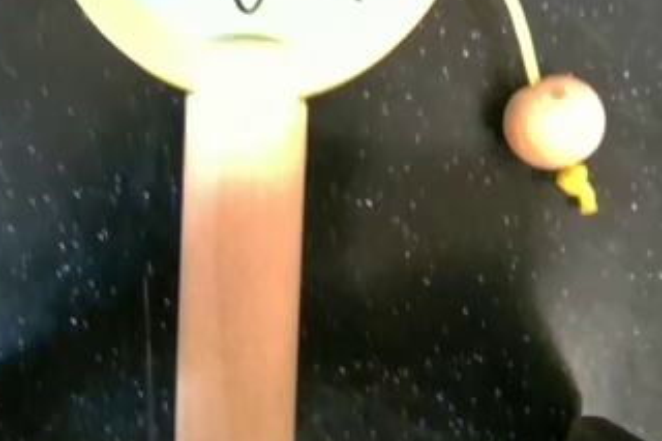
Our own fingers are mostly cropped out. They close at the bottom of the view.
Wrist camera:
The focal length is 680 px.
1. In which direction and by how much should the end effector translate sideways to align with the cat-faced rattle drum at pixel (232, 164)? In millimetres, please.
4 mm left
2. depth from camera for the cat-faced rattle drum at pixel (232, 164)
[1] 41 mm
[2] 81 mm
2
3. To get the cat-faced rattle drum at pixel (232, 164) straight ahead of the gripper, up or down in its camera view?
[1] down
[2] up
2
